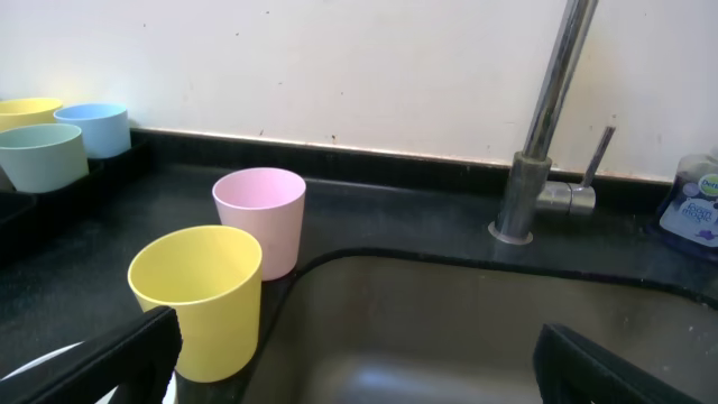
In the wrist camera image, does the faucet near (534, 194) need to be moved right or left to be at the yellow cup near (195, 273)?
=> left
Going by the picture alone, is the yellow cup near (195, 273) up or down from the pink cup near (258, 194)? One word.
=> down
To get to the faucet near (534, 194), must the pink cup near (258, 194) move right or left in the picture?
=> right
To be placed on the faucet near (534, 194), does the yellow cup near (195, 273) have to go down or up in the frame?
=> up
